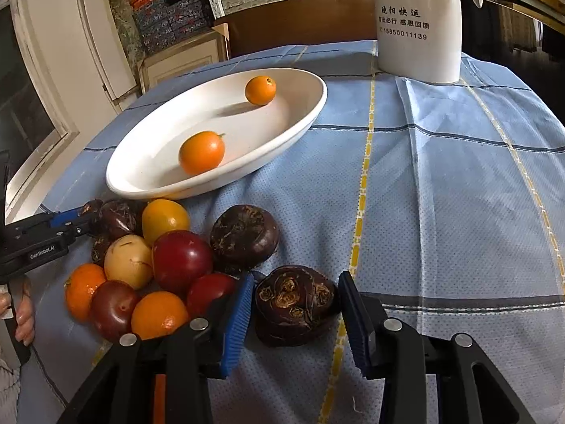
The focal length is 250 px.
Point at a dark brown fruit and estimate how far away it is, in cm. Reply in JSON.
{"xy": [296, 301], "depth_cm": 9.8}
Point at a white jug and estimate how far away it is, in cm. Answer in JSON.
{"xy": [434, 25], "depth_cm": 21.1}
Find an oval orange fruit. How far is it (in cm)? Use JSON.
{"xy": [200, 153], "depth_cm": 18.0}
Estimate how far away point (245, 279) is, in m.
0.107
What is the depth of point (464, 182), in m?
0.155
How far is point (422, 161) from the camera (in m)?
0.178
